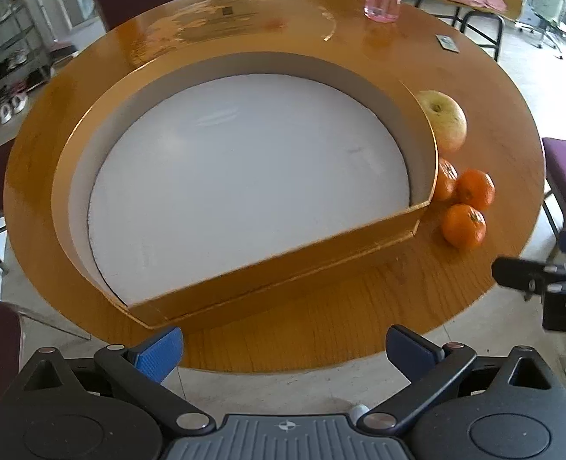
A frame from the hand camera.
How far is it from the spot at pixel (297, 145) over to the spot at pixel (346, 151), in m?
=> about 0.05 m
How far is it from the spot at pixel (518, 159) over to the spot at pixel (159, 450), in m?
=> about 0.49 m
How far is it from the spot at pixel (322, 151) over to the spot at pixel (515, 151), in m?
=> about 0.29 m
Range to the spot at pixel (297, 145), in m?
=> about 0.34 m
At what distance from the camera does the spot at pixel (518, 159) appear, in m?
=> about 0.36 m
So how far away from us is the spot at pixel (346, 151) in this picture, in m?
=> about 0.33 m
